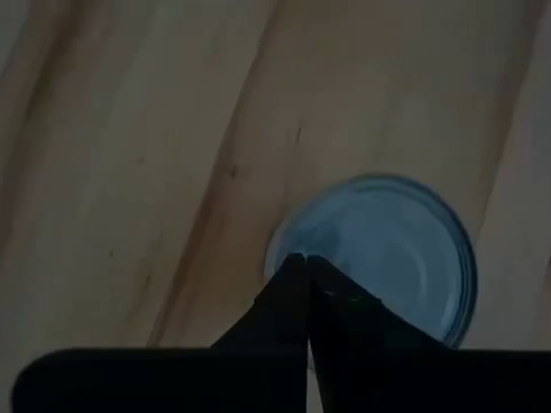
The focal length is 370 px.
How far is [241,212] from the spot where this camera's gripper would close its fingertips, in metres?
0.06

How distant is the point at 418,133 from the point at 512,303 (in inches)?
4.00

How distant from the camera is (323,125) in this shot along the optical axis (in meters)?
0.17

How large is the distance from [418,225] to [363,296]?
0.10 metres

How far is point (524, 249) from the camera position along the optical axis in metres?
0.19

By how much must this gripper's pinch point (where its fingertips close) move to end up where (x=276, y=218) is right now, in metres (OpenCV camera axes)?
(-0.010, -0.015, 0.057)

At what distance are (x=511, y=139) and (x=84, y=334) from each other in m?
0.22

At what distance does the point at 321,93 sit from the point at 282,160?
0.04m

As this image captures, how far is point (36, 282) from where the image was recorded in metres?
0.15

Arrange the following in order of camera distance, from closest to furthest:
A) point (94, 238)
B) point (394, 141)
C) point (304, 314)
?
point (304, 314) < point (94, 238) < point (394, 141)

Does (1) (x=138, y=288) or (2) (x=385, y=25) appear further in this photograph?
(2) (x=385, y=25)

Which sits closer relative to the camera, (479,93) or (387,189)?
(387,189)

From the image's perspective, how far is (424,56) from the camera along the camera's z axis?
18.5cm

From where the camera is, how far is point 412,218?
171 millimetres

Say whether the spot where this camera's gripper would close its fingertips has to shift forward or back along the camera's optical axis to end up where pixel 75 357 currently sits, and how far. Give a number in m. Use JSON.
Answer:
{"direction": "back", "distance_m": 0.075}

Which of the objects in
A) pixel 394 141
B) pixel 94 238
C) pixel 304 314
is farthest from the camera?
pixel 394 141

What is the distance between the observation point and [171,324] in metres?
0.15

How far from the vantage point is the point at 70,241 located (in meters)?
0.15

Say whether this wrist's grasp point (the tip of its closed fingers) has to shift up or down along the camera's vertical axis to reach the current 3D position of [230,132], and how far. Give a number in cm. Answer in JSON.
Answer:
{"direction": "up", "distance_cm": 5.3}

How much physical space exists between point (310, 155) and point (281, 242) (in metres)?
0.04

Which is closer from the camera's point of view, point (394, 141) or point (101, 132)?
point (101, 132)

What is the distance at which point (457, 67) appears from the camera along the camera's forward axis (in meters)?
0.19

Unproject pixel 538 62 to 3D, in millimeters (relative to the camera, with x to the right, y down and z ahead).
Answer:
(143, -78, 200)

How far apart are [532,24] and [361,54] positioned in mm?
104

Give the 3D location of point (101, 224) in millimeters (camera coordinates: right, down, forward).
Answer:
(-71, 7, 151)

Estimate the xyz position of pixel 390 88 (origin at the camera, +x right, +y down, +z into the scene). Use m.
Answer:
(0.056, -0.057, 0.181)

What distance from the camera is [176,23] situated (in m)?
0.16
